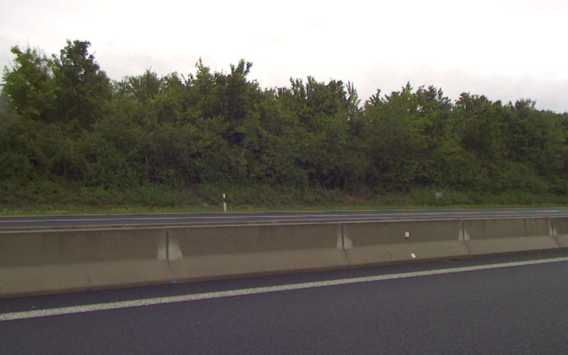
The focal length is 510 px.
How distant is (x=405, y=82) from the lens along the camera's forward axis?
178 ft

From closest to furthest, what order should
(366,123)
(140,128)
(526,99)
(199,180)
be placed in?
1. (140,128)
2. (199,180)
3. (366,123)
4. (526,99)

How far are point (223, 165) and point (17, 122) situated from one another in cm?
1361

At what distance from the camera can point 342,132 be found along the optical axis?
146 feet

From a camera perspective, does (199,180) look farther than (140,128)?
Yes

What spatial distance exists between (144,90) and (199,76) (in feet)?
14.7

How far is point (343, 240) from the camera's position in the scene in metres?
9.73

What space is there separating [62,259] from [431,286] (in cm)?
533

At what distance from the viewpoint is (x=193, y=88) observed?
124 feet

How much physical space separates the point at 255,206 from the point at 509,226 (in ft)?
66.5

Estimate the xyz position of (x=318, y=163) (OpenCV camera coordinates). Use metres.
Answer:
(2.71, -1.06, 42.28)

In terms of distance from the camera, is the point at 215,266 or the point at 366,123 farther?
the point at 366,123

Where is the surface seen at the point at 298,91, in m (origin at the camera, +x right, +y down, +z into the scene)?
(1.18, -7.54, 47.05)

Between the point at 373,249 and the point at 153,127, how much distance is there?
26.8 metres

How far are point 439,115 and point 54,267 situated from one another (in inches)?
2148

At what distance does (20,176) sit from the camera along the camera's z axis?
90.4 ft

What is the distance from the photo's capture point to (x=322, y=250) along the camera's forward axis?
9304mm

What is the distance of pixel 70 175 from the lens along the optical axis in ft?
97.4

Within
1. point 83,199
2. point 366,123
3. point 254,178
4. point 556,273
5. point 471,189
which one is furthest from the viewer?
point 471,189

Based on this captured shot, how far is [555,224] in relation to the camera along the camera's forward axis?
14.0 m

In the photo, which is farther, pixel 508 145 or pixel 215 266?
pixel 508 145

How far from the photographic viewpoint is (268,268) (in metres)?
8.48

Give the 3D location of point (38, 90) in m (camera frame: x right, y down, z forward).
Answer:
(-15.22, -5.18, 30.37)
